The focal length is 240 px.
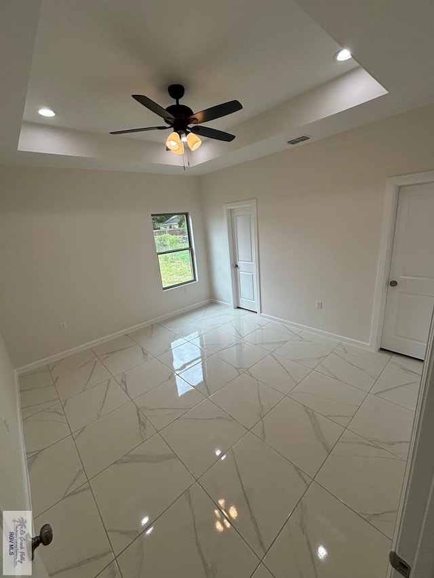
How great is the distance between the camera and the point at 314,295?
11.5 ft

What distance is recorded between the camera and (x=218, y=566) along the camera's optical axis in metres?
1.29

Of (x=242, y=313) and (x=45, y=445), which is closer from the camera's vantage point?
(x=45, y=445)

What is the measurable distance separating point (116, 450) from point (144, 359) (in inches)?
54.9

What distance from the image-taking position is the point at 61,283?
11.2ft

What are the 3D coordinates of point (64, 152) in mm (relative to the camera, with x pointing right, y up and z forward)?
(-1768, 1584, 2738)

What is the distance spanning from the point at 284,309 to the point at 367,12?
3.30 meters

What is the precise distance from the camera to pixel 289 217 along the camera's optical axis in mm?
3502

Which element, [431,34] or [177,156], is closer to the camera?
[431,34]

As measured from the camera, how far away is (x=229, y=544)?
137cm

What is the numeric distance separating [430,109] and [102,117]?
10.6 ft

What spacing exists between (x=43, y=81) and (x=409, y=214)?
11.8 feet

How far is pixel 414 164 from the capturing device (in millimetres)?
2354

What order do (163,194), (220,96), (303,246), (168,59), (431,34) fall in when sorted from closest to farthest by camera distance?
1. (431,34)
2. (168,59)
3. (220,96)
4. (303,246)
5. (163,194)

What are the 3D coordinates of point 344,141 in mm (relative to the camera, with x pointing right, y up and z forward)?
(1469, 1708, 2736)

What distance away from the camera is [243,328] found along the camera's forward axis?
13.2ft

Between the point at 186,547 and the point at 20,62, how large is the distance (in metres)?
2.95

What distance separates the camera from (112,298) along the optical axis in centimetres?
393

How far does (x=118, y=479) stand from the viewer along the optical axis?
1768 millimetres

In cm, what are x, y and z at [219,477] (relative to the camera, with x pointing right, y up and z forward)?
(2, -138, 173)

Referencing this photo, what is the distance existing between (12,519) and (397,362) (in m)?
3.49

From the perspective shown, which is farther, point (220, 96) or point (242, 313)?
point (242, 313)

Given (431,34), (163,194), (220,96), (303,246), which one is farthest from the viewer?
(163,194)
